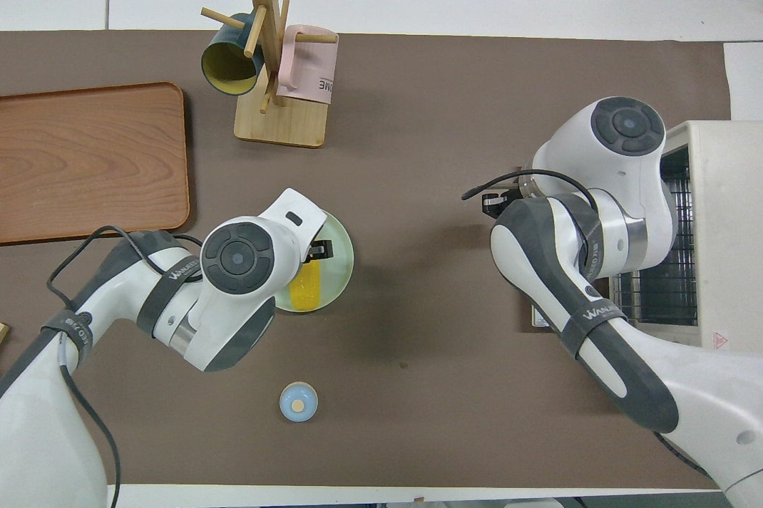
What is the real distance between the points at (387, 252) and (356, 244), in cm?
5.5
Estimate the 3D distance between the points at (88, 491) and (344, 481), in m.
0.54
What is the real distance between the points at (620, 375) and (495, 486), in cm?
50.4
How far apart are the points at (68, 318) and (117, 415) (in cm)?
44.4
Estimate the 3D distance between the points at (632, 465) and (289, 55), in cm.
85.8
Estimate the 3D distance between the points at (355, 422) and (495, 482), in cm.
25.2
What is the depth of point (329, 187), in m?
0.86
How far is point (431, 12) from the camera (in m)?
0.89
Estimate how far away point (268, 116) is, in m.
0.87
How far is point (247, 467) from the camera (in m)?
0.82
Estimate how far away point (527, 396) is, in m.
0.83
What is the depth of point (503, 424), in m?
0.83
